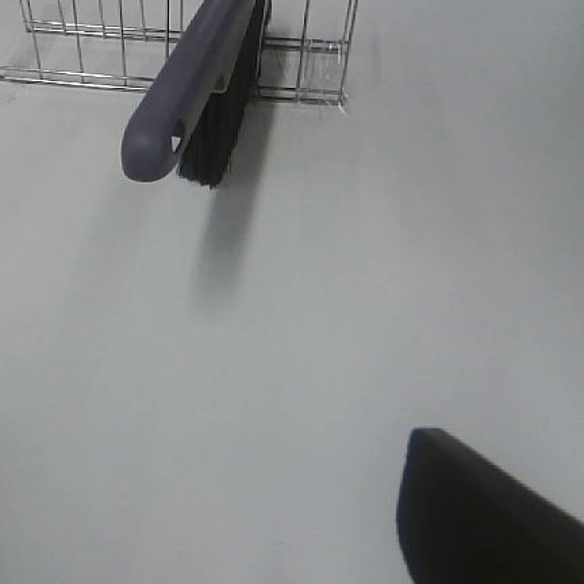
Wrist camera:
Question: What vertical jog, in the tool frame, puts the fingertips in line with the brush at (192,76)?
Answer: up: 0.055 m

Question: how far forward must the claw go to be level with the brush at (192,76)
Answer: 0.279 m

